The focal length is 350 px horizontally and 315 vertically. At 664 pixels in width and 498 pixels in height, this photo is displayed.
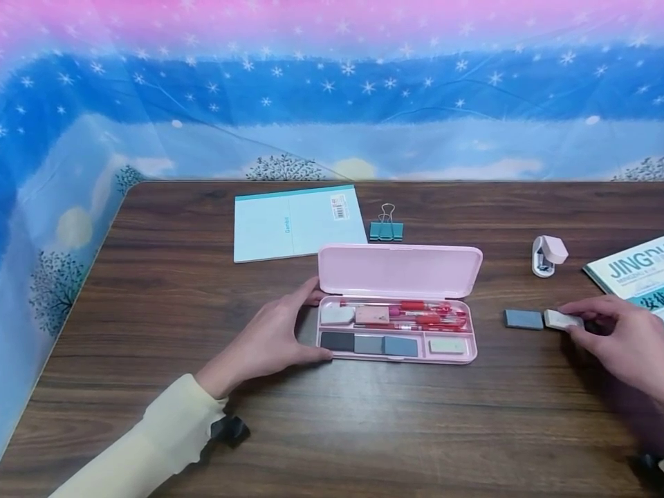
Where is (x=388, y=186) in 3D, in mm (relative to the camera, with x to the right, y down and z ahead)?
(100, -123, 622)

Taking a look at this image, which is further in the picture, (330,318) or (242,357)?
(330,318)

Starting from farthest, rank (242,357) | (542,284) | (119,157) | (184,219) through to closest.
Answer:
1. (119,157)
2. (184,219)
3. (542,284)
4. (242,357)

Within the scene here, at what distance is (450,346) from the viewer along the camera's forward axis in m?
0.450

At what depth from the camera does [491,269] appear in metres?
0.529

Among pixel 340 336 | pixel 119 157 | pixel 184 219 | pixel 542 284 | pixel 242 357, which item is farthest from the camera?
pixel 119 157

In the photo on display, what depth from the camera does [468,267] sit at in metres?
0.446

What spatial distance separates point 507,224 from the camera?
1.875 ft

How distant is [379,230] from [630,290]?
1.158 ft

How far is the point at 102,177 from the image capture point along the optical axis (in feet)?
1.997

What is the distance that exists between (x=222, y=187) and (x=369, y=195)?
0.862 ft

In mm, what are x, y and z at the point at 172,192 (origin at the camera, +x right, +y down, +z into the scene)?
(-294, -114, 624)

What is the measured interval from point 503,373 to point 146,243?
55.8 centimetres

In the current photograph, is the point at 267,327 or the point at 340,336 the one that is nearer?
the point at 267,327

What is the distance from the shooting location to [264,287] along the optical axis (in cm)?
51.0

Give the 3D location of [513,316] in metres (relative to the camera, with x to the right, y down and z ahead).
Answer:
(0.242, 0.101, 0.473)

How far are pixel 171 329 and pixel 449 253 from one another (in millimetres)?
384

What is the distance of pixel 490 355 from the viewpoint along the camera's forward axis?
1.489ft

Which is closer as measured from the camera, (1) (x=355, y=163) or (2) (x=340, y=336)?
(2) (x=340, y=336)

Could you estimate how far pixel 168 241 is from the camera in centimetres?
54.8

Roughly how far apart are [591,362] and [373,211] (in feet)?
1.218

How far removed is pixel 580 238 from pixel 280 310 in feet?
1.595

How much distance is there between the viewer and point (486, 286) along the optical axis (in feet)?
1.690
